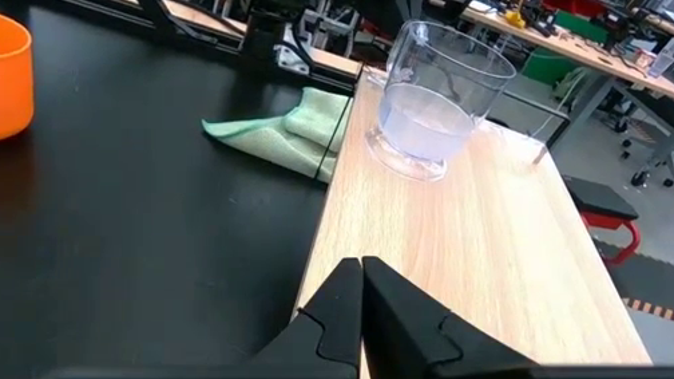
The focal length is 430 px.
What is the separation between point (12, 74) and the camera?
0.351m

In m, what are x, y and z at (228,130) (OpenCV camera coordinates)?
(-0.129, -0.069, 0.506)

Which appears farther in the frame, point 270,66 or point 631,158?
point 631,158

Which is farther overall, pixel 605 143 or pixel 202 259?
pixel 605 143

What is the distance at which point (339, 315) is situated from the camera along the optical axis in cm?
7.2

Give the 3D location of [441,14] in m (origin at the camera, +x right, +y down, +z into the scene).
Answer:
(0.100, -0.168, 0.422)

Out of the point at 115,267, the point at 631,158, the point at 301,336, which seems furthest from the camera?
the point at 631,158

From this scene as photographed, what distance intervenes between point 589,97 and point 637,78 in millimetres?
403

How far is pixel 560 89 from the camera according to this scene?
361.4 centimetres

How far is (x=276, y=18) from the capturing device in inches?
25.52

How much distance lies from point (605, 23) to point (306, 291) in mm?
3435

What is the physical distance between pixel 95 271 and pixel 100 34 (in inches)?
16.55

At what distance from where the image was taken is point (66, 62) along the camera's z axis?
0.515 m

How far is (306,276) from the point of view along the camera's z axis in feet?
0.665

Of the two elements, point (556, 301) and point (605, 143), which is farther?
point (605, 143)

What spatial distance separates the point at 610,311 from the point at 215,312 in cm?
26.8

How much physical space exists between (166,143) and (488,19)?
212.1 centimetres

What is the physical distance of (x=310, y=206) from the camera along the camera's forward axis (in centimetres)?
47.2

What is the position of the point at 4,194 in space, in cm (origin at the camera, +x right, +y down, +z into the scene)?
(-27.5, 0.4, 34.1)

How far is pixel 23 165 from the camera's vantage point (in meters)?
0.372

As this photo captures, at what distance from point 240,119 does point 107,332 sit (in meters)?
0.328

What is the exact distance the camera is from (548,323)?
23.3cm

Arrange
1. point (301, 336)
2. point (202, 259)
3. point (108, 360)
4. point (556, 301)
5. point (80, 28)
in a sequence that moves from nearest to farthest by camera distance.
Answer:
1. point (301, 336)
2. point (556, 301)
3. point (108, 360)
4. point (202, 259)
5. point (80, 28)
